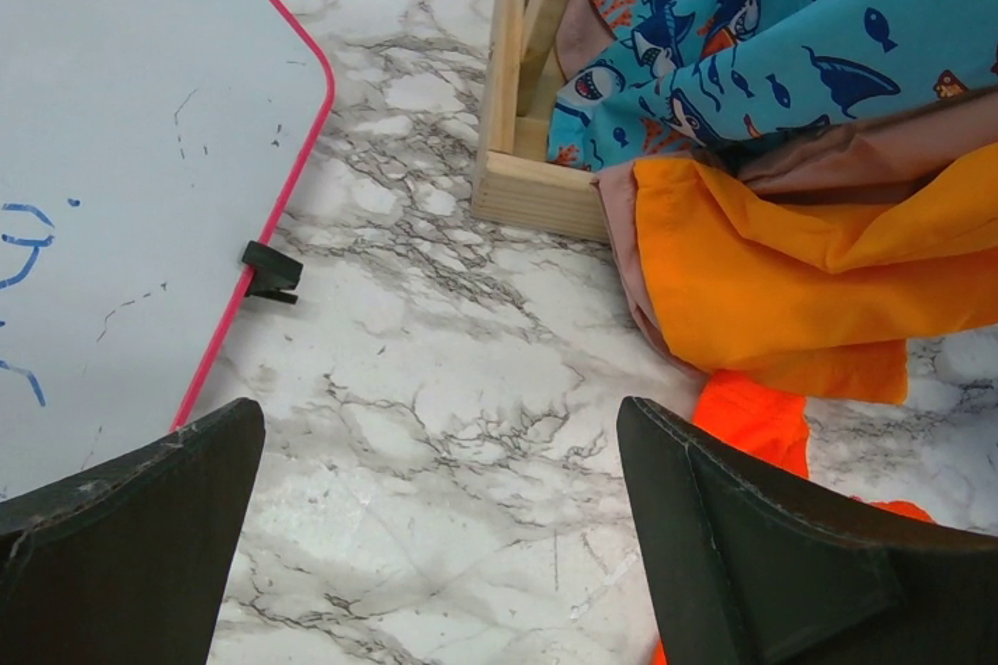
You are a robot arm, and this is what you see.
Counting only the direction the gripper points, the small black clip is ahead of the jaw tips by 15.7 cm.
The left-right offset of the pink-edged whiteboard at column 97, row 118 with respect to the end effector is 15.9 cm to the left.
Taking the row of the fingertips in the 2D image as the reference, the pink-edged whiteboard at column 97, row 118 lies above it.
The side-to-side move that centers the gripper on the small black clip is 9.8 cm to the left.
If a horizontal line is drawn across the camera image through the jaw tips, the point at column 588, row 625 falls below it.
